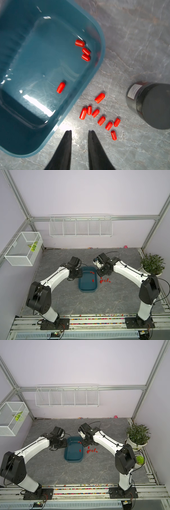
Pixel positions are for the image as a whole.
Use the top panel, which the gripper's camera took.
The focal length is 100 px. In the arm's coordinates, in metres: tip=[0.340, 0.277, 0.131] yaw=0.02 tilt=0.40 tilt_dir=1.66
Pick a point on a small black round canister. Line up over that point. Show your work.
Small black round canister: pixel (163, 106)
Where the gripper would land: (81, 103)
Error right in the image ≈ 0.129 m
Error up in the image ≈ 0.013 m, ignoring height (the point only appears below the landing spot because of the viewpoint)
Image right, in the arm's axes = (cos(yaw), sin(yaw)) = (cos(0.02), sin(0.02)) = (1.000, 0.020)
Image up, in the arm's axes = (-sin(yaw), cos(yaw)) = (-0.020, 1.000)
Move = error right * image right + error up * image up = 0.129 * (1.000, 0.020) + 0.013 * (-0.020, 1.000) = (0.129, 0.016) m
Goal = tip + move = (0.340, 0.277) + (0.129, 0.016) = (0.469, 0.293) m
Distance to move = sqrt(0.129^2 + 0.016^2) = 0.130 m
Lined up already (within 0.02 m)? 0.130 >= 0.02, so no
